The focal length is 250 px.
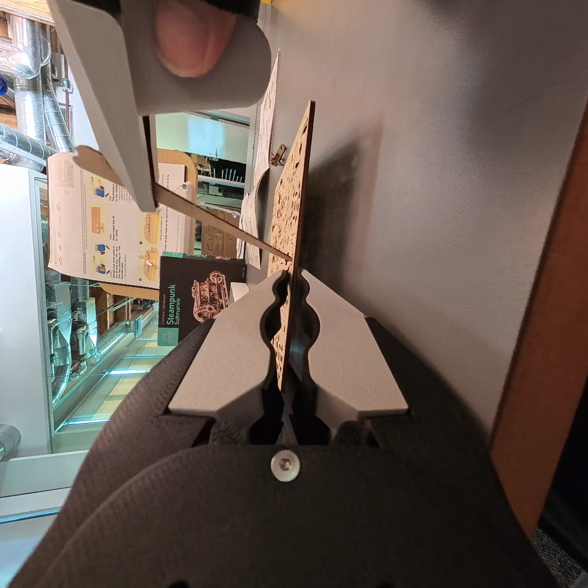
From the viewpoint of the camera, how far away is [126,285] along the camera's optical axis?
1.953 ft

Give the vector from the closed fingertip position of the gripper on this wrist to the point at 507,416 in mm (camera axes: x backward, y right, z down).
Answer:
(93, 52, 44)

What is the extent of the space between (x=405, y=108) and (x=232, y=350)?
0.112 m

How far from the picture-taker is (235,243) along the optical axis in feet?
9.498

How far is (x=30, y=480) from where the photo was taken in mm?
2552

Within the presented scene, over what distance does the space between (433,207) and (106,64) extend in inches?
4.13

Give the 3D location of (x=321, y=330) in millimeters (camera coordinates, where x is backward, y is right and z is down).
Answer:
(-90, 10, 13)

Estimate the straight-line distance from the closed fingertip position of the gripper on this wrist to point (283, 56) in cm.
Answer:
33.6

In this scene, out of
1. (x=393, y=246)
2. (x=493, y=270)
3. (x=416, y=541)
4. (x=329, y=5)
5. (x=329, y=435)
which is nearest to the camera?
(x=416, y=541)

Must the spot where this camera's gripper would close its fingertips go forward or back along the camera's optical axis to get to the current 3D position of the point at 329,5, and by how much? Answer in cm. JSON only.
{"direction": "forward", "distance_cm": 2.5}

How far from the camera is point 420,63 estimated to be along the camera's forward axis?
90 mm

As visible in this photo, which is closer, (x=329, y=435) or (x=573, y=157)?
(x=573, y=157)

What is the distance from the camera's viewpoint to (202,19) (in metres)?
0.073

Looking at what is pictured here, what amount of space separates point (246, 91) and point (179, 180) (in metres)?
0.537

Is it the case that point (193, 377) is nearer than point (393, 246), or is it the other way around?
point (193, 377)

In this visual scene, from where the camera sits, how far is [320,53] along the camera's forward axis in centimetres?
18.9

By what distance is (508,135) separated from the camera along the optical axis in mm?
61

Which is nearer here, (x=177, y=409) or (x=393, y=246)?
(x=177, y=409)

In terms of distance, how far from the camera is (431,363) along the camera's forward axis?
7.8 cm

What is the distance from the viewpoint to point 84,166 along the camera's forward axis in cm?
9.9

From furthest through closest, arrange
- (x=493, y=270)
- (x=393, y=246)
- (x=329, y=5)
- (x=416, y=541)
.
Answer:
(x=329, y=5)
(x=393, y=246)
(x=493, y=270)
(x=416, y=541)

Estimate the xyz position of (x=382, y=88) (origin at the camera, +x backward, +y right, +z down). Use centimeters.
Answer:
(-11.1, 4.0, -9.3)

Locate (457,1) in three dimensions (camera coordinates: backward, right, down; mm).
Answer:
(-77, 51, -91)

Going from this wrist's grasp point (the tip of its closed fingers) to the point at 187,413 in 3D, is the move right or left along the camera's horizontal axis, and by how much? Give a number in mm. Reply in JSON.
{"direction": "left", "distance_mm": 27}

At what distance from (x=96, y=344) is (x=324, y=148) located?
5.754 metres

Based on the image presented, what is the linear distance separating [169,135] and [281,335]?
5241mm

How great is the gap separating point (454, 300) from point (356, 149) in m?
0.098
